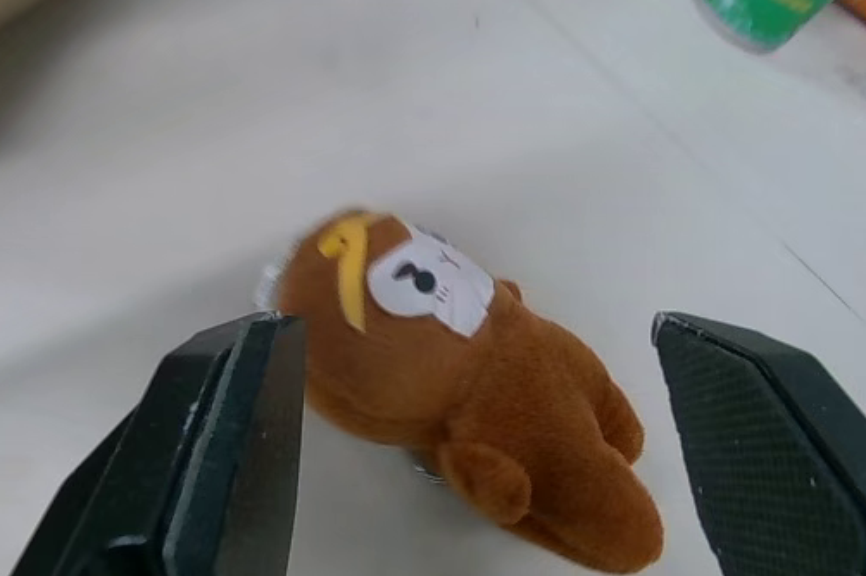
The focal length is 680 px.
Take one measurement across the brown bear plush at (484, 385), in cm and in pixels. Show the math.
Real size ≈ 4.9 cm
Edge pixels: (431, 472), (531, 311)
Size in the image = √((531 - 431)² + (472 - 311)²) = 190 px
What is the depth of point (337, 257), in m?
0.154
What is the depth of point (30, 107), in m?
0.183
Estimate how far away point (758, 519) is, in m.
0.075
